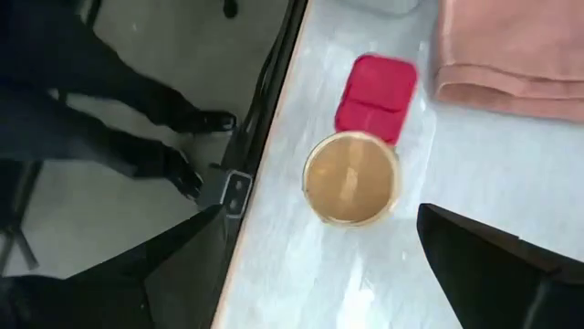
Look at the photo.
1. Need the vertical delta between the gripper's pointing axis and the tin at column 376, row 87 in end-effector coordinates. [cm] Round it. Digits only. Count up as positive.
3
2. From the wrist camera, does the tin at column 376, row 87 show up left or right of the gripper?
right
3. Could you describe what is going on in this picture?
A pale tabletop is seen from above, with a round tan-coloured object, a red plastic-looking item and some pink fabric on it. Black gripper fingers reach in from the bottom of the view. Beside the table, someone's legs in dark trousers and black shoes are visible over a grey floor.
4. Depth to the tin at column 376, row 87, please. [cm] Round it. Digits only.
21
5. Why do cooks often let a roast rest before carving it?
Resting lets the juices settle back into the meat, so less runs out when it is cut.
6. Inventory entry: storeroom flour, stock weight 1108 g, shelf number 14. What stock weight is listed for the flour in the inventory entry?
The listed stock weight is 1108 g.
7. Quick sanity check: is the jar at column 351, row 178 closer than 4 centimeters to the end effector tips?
No.
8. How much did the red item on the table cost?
I can't tell its price from the photo.
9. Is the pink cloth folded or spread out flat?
Folded
